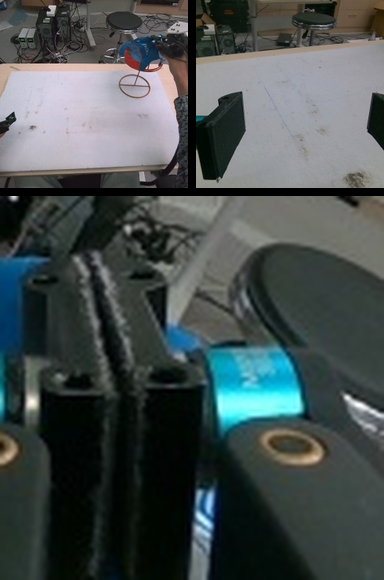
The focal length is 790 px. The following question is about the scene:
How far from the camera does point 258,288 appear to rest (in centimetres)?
99.7

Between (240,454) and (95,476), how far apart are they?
2.1 cm

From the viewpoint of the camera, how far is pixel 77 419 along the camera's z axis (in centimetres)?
8.6

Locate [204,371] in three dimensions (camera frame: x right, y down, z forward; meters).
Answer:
(0.001, -0.002, 0.095)

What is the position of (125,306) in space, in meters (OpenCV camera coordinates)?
(-0.009, -0.011, 0.108)

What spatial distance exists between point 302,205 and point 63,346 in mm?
1792

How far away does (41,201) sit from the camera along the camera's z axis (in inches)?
67.10

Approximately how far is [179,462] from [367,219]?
1846mm

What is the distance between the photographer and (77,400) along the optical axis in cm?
8.5

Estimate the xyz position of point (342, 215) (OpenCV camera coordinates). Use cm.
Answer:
(32.7, -38.9, 185.5)

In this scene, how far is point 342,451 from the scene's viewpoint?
0.076m

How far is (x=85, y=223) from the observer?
1.714 meters

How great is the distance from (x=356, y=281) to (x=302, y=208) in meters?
0.736

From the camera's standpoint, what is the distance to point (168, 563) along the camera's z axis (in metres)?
0.095

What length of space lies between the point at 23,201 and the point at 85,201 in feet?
0.448

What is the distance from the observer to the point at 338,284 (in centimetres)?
109.4

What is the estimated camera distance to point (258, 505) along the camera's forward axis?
6.9cm
